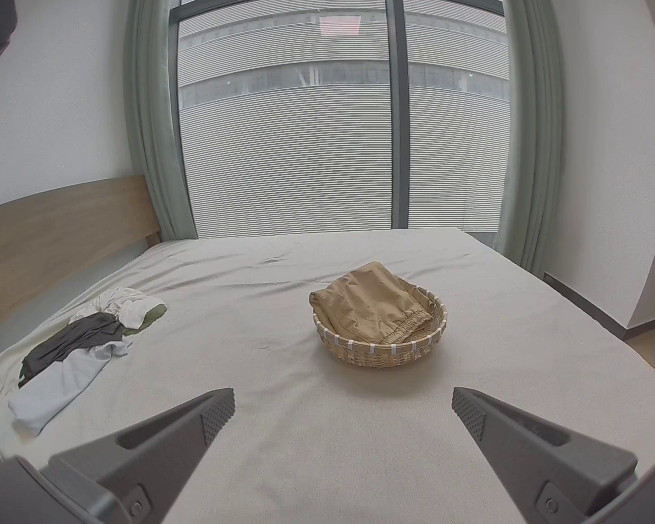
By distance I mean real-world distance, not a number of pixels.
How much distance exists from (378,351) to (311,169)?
1.305 meters

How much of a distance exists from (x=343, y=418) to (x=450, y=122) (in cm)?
156.7

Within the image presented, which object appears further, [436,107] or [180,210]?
[180,210]

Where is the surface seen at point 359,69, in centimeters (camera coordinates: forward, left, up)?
(121.4, -17.8, 118.3)

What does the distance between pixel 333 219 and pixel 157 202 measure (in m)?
1.168

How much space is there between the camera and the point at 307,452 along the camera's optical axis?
0.274 meters

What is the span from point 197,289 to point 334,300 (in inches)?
21.64

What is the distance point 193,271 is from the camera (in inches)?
36.29

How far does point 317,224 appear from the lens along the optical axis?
153.4 centimetres

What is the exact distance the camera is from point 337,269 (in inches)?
33.64

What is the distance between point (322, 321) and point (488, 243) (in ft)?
4.923

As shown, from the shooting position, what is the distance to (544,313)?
19.35 inches

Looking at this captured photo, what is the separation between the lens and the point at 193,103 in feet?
4.178

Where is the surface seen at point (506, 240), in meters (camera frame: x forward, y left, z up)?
(1.280, -1.150, 0.152)

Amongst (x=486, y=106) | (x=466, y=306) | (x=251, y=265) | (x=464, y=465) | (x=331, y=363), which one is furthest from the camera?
(x=486, y=106)

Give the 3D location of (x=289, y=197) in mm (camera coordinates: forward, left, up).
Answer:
(1483, 244, 414)

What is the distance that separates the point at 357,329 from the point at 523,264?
61.86 inches

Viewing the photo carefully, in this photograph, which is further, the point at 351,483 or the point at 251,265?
the point at 251,265

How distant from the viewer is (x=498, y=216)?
136.3 cm

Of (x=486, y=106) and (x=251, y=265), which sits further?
(x=486, y=106)

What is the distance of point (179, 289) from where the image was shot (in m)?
0.781

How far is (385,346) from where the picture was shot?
35.7 centimetres

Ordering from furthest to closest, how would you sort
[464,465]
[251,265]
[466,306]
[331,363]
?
1. [251,265]
2. [466,306]
3. [331,363]
4. [464,465]
